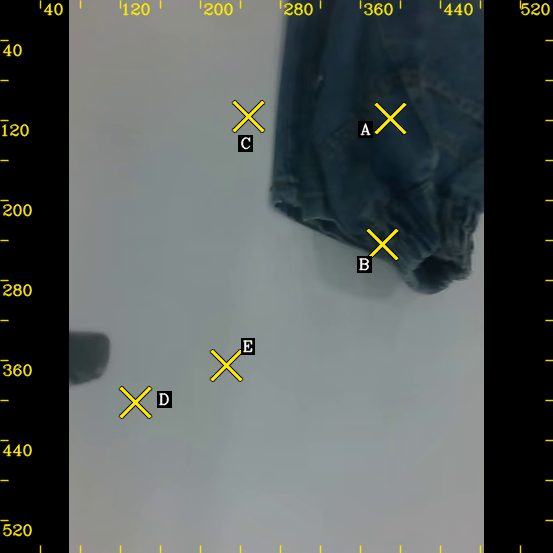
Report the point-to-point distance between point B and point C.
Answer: ~127 millimeters.
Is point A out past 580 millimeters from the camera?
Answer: No.
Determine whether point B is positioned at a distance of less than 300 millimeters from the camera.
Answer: No.
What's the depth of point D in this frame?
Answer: ~423 millimeters.
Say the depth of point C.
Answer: ~478 millimeters.
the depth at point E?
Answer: ~459 millimeters.
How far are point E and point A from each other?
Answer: ~191 millimeters.
